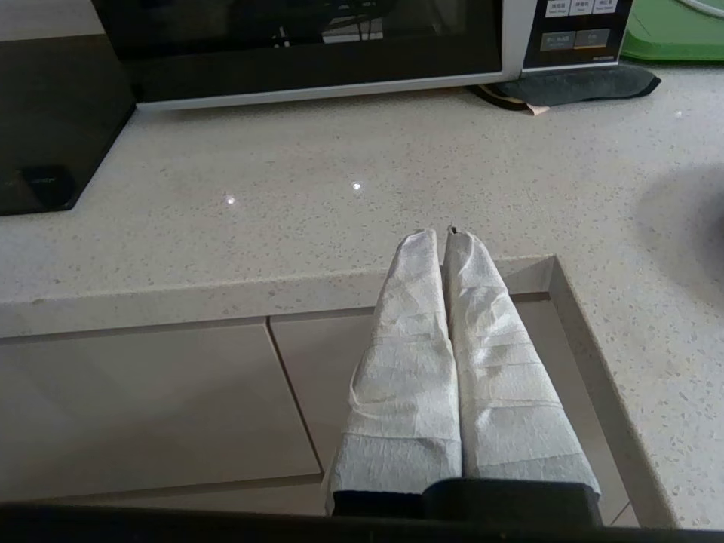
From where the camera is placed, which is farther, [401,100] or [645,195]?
[401,100]

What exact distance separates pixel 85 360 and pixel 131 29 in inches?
11.16

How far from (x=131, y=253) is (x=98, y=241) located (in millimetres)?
32

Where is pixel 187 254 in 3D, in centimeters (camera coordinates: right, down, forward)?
(-12.5, -1.2, 35.6)

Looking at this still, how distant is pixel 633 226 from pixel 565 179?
71 mm

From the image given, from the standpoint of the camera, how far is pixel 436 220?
36.2 centimetres

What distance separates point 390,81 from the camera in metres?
0.461

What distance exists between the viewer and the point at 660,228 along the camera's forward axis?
0.326 meters

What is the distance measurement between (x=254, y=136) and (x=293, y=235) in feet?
0.488

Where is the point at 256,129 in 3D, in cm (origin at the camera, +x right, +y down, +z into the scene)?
(-10.2, -13.7, 47.3)

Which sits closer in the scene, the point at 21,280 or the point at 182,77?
the point at 21,280

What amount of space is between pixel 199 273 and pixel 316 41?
23.8 cm

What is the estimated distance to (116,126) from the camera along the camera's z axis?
471 mm

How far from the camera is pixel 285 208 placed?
1.282 feet

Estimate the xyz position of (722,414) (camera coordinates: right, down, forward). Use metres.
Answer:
(0.183, 0.073, 0.233)

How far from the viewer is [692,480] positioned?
0.213 meters

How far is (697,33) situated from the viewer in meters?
0.511

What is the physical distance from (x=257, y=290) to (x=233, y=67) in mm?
241

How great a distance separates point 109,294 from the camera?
0.324 meters

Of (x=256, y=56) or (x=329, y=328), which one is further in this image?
(x=256, y=56)

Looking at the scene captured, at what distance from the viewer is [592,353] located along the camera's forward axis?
0.890ft
